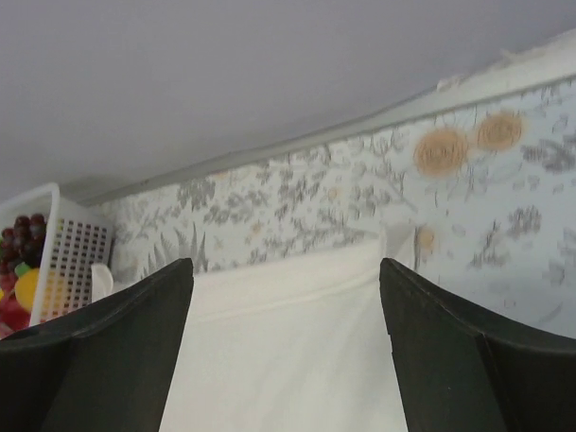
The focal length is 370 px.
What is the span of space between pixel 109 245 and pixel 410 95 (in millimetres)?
488

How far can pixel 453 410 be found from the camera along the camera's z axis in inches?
3.23

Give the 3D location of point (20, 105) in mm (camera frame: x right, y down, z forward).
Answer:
(-271, -112, 374)

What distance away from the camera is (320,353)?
307 millimetres

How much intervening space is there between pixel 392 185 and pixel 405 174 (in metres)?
0.013

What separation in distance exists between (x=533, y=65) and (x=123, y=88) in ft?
1.073

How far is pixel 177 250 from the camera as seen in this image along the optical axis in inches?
18.61

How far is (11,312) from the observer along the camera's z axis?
530mm

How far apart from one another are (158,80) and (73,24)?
7.5cm

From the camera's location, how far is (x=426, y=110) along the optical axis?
0.297m

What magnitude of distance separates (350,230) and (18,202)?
58.3 centimetres

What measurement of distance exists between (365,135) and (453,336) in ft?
0.857

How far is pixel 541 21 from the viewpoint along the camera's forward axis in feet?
0.770

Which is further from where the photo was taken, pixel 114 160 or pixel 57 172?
pixel 57 172

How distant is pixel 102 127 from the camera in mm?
412

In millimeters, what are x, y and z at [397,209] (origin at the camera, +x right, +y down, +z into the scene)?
(85, -5, 290)

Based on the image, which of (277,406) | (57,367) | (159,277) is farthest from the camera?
(277,406)

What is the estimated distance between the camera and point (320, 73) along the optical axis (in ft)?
0.977

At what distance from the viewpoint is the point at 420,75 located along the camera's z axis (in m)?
0.294

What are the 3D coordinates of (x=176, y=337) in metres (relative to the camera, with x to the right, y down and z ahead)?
(-0.038, 0.042, 0.127)

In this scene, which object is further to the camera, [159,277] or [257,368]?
[257,368]

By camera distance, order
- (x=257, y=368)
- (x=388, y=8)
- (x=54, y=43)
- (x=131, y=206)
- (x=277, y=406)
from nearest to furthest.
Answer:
(x=388, y=8), (x=54, y=43), (x=277, y=406), (x=257, y=368), (x=131, y=206)

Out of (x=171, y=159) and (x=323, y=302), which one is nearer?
(x=323, y=302)
